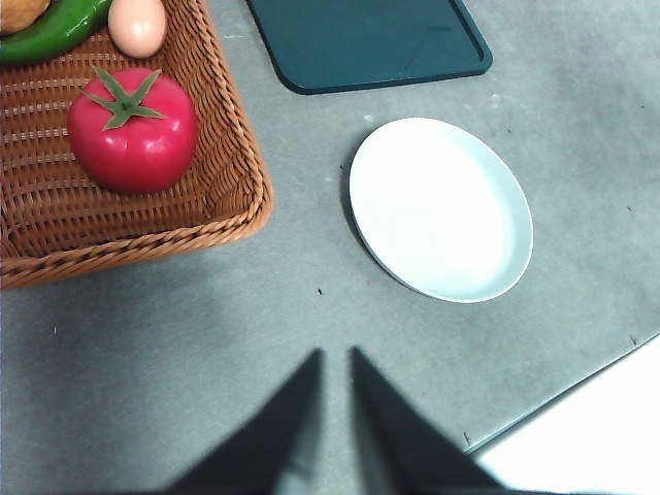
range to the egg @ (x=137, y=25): 35.8 centimeters.
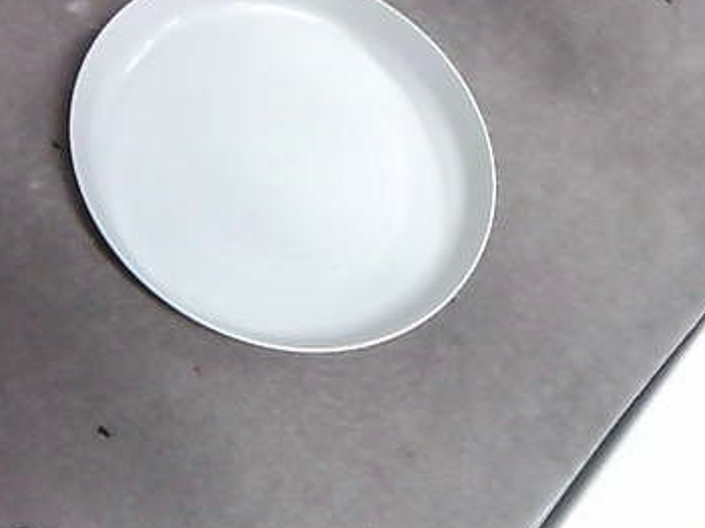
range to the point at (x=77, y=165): 36.9 centimeters.
